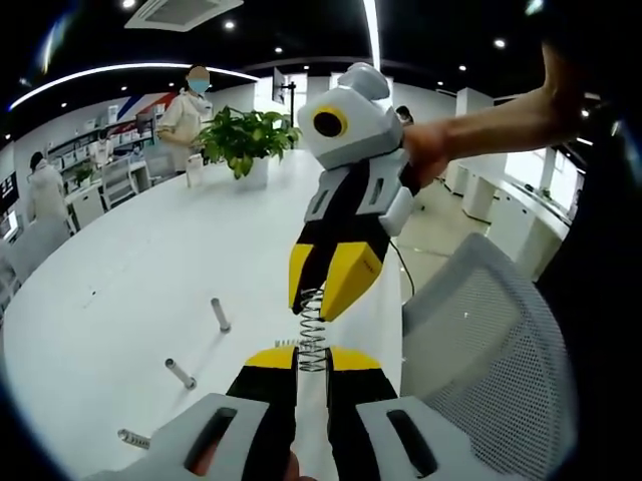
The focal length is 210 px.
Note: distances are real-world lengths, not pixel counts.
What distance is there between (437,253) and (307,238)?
2.178 m

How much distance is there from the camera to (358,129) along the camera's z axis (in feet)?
0.444

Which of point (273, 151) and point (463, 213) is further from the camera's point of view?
point (463, 213)

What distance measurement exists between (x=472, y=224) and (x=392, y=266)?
127.86 inches

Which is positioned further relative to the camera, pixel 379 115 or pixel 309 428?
pixel 309 428

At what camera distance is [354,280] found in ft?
0.383

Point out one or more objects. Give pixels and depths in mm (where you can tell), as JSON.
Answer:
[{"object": "spring", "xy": [313, 328]}, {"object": "potted plant", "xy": [247, 140], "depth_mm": 619}]

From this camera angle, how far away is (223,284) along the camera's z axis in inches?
13.37

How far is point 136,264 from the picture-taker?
359mm

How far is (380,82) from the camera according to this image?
11.8cm

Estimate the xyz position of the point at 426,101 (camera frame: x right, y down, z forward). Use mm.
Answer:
(2811, -3776, 3837)

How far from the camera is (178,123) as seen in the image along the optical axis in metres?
1.000

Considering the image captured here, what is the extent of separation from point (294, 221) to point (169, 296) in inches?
13.92

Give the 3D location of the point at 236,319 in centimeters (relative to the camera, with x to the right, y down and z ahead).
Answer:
(-11.6, 10.0, 28.1)

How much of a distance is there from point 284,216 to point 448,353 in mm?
493

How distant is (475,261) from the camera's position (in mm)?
219

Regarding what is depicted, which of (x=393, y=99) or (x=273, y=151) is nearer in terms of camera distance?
(x=273, y=151)

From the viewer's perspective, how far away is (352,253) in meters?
0.118
